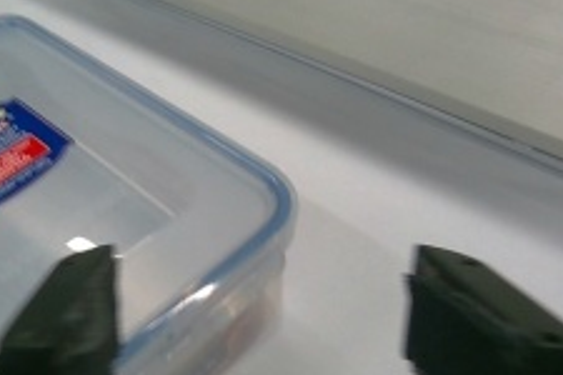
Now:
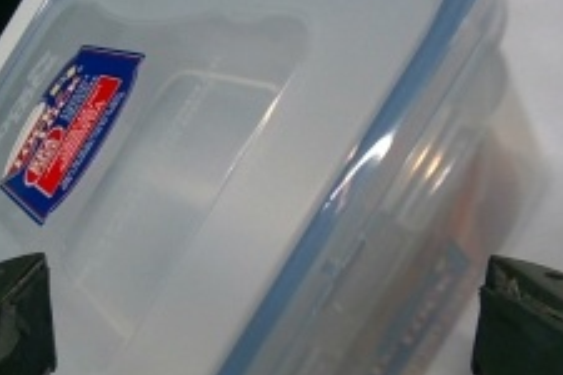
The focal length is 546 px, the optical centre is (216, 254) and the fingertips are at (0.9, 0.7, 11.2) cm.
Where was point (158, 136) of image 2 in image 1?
[75, 208]
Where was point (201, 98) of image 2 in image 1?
[116, 197]
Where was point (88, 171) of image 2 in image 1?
[6, 205]
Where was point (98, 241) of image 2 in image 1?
[6, 261]
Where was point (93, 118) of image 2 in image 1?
[17, 165]
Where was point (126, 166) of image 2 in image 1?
[42, 217]
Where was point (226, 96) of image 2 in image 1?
[136, 205]
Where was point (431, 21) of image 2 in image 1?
[259, 228]
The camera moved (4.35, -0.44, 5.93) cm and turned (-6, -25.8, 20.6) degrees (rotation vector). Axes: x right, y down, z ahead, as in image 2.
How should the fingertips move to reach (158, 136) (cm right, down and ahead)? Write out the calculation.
Same point in image 1: (75, 208)
Lens distortion: small
Corrected for the turn = (75, 208) rotated by (6, 25.8, -20.6) degrees = (302, 160)
Disparity in x = 302 - 158 = 144 px
Pixels from centre = 302 - 216 = 86 px
Depth = (focal length × move right - pixels from centre × move ahead) / disparity = (546 × 4.35 - 86 × 5.93) / 144 = (2375.1 - 509.98) / 144 = 1865.12 / 144 = 13.0 cm
Right of the camera = (x - centre x) × depth / focal length = (158 - 216) × 13.0 / 546 = -1.4 cm
Down from the camera = (y - centre y) × depth / focal length = (136 - 254) × 13.0 / 546 = -2.8 cm
Offset = (right, down, depth) - fingertips = (-1.4, -2.8, 13.0) - (0.9, 0.7, 11.2) = (-2.3, -3.5, 1.8) cm
Is that point where the fingertips would close? no
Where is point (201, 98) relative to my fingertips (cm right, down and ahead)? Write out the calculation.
Same point in image 1: (116, 197)
Lens distortion: small
Corrected for the turn = (116, 197) rotated by (6, 25.8, -20.6) degrees = (337, 133)
Disparity in x = 337 - 201 = 136 px
Pixels from centre = 337 - 216 = 121 px
Depth = (focal length × move right - pixels from centre × move ahead) / disparity = (546 × 4.35 - 121 × 5.93) / 136 = (2375.1 - 717.53) / 136 = 1657.57 / 136 = 12.2 cm
Right of the camera = (x - centre x) × depth / focal length = (201 - 216) × 12.2 / 546 = -0.3 cm
Down from the camera = (y - centre y) × depth / focal length = (98 - 254) × 12.2 / 546 = -3.5 cm
Offset = (right, down, depth) - fingertips = (-0.3, -3.5, 12.2) - (0.9, 0.7, 11.2) = (-1.2, -4.2, 1.0) cm
Is that point where the fingertips would close? no
